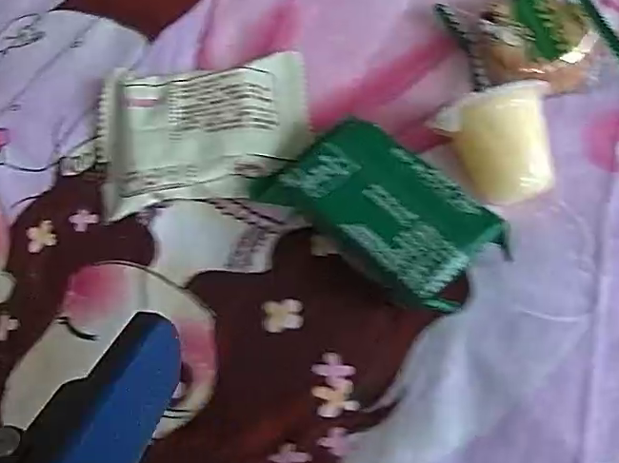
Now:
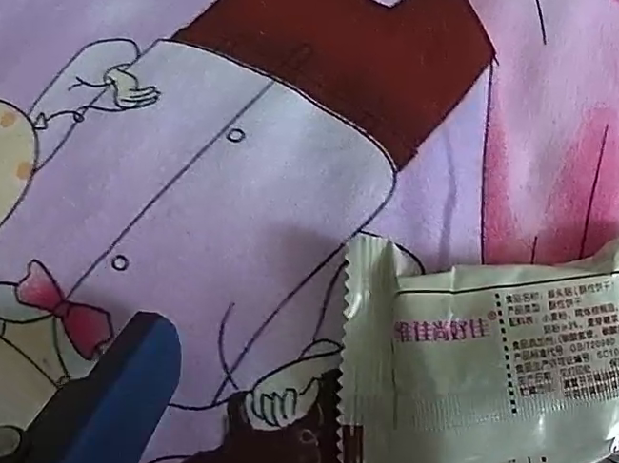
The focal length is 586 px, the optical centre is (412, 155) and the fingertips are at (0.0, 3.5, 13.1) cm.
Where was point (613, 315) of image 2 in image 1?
[240, 89]
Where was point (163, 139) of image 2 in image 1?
[42, 52]
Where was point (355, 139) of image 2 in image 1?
[132, 34]
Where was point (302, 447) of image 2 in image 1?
[87, 181]
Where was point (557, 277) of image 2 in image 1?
[211, 74]
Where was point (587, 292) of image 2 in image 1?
[225, 78]
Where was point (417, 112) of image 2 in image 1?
[165, 16]
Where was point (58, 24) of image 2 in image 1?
out of view
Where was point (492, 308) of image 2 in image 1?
[171, 91]
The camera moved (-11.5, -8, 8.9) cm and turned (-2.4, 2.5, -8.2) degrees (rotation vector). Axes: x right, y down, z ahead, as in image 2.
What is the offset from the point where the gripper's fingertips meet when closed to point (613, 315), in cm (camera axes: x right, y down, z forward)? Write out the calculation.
In image 1: (240, 89)
Lens distortion: large, but it has little effect on this depth
With the camera's turn undone = (240, 89) rotated by (2.4, -2.5, 8.2) degrees = (224, 37)
Parallax in x = 224 - 613 = -389 px
Pixels from centre = 224 - 412 = -188 px
Depth = (focal length * move right - pixels from centre * move ahead) / parallax = (586 * (-11.5) - (-188) * 8.9) / (-389) = (-6739 - (-1673.2)) / (-389) = -5065.8 / (-389) = 13.0 cm
Right of the camera: about 4.8 cm
Down from the camera: about 3.8 cm
From the fingertips = (right, down, depth) - fingertips = (4.8, 3.8, 13.0) - (0.0, 3.5, 13.1) = (4.8, 0.3, -0.1) cm
Between the fingers? maybe
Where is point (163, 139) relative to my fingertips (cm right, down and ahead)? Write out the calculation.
In image 1: (42, 52)
Lens distortion: too large to triangulate
Estimated depth: about 13.9 cm
Right of the camera: about -6.3 cm
Down from the camera: about -0.4 cm
From the fingertips = (right, down, depth) - fingertips = (-6.3, -0.4, 13.9) - (0.0, 3.5, 13.1) = (-6.3, -3.9, 0.8) cm
Between the fingers? no
